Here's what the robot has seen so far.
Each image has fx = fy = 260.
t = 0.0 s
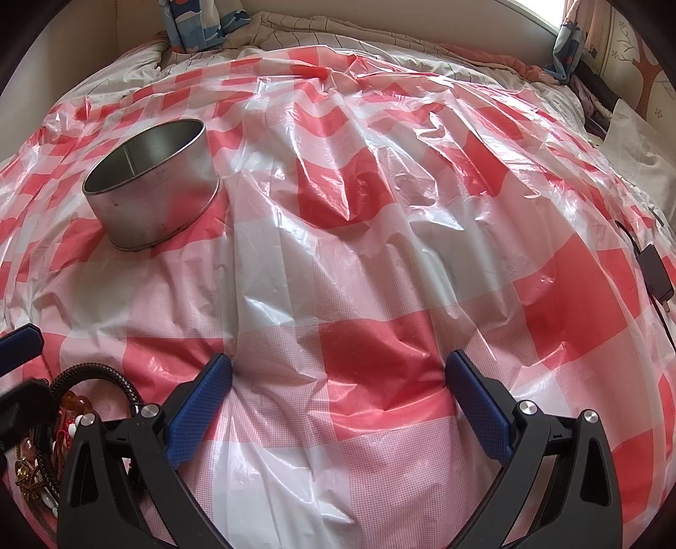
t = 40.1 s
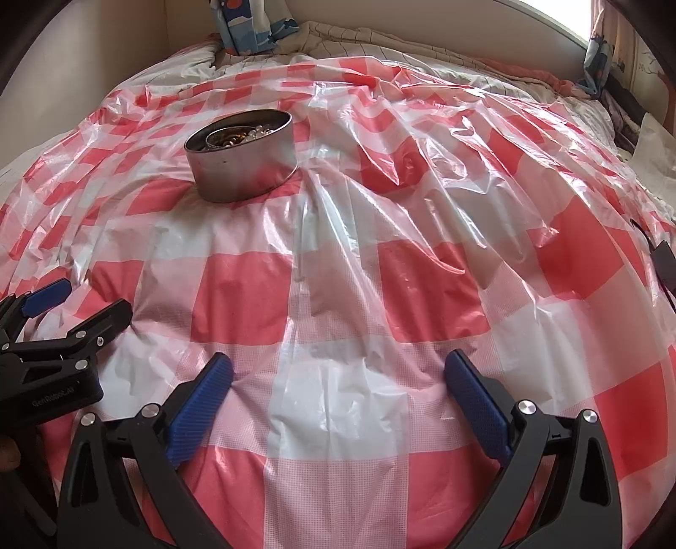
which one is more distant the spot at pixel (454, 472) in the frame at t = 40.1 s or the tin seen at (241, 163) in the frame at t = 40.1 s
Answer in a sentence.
Of the spot at pixel (454, 472) in the frame at t = 40.1 s and the tin seen at (241, 163) in the frame at t = 40.1 s, the more remote from the camera is the tin seen at (241, 163) in the frame at t = 40.1 s.
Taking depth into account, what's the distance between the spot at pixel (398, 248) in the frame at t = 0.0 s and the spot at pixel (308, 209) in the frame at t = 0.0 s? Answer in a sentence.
Going straight from the spot at pixel (398, 248) in the frame at t = 0.0 s to the spot at pixel (308, 209) in the frame at t = 0.0 s covers 5.4 centimetres.
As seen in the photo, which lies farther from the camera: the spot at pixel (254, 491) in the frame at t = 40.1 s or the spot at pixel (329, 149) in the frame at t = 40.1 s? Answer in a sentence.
For the spot at pixel (254, 491) in the frame at t = 40.1 s versus the spot at pixel (329, 149) in the frame at t = 40.1 s, the deeper object is the spot at pixel (329, 149) in the frame at t = 40.1 s.
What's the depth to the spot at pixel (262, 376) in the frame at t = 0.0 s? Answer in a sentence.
The camera is separated from the spot at pixel (262, 376) in the frame at t = 0.0 s by 9.5 centimetres.
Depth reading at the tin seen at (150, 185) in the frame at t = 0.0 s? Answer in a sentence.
The camera sees the tin seen at (150, 185) in the frame at t = 0.0 s at a depth of 10.7 centimetres.
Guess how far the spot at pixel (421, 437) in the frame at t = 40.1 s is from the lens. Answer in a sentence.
Measured from the camera, the spot at pixel (421, 437) in the frame at t = 40.1 s is 8.1 centimetres away.
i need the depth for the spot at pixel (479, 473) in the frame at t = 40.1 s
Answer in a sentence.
As far as I can tell, the spot at pixel (479, 473) in the frame at t = 40.1 s is 7.0 centimetres from the camera.
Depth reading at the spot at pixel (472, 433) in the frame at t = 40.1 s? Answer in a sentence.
The distance from the camera to the spot at pixel (472, 433) in the frame at t = 40.1 s is 8.1 centimetres.
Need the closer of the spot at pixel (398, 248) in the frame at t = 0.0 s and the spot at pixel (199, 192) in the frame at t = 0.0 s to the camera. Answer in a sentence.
Comparing the spot at pixel (398, 248) in the frame at t = 0.0 s with the spot at pixel (199, 192) in the frame at t = 0.0 s, the nearer to the camera is the spot at pixel (398, 248) in the frame at t = 0.0 s.
